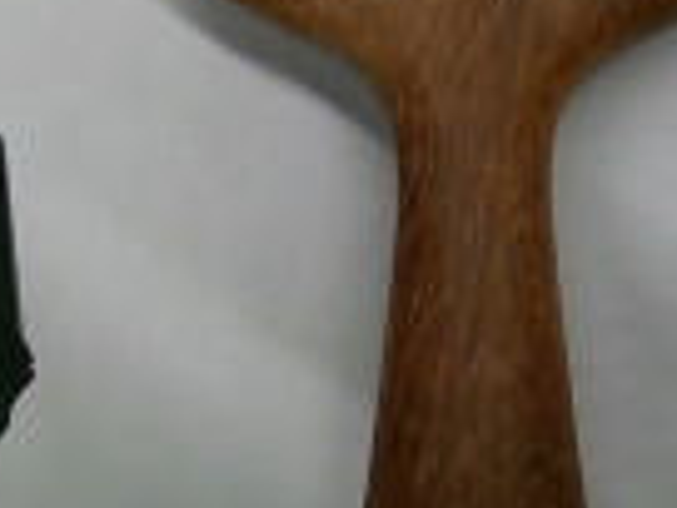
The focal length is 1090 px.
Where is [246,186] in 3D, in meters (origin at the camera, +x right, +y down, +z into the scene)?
(-0.011, -0.009, 0.135)

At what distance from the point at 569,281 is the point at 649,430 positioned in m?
0.019

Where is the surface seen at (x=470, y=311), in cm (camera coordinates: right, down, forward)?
(1.4, 0.6, 11.4)

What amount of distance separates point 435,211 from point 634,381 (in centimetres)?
3.3

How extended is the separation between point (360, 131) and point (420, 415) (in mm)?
39

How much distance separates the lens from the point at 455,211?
0.382 ft

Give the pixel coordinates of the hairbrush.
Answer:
(480, 27)

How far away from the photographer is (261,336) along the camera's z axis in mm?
132

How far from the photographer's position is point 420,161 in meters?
0.118

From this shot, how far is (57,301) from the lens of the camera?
5.29 inches

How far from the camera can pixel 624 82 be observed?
0.135m

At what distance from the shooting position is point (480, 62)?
0.119m

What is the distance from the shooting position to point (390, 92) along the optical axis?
0.396 feet

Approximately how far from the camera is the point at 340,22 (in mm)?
121

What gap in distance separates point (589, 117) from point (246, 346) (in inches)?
2.00
